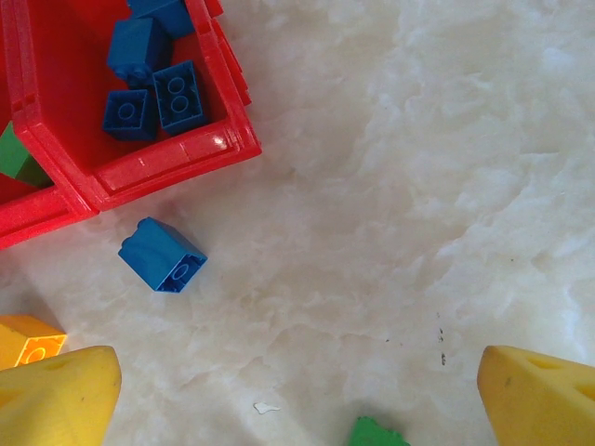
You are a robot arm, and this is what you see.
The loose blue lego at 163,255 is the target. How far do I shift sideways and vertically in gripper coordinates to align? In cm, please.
In gripper coordinates, pointing the fingers straight at the loose blue lego at 163,255 calls for a shift of 8.4 centimeters to the left and 4.4 centimeters down.
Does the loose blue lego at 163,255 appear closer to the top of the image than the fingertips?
Yes.
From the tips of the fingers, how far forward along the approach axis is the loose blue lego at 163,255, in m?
The loose blue lego at 163,255 is 0.130 meters ahead.
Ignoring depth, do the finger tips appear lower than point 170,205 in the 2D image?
Yes.
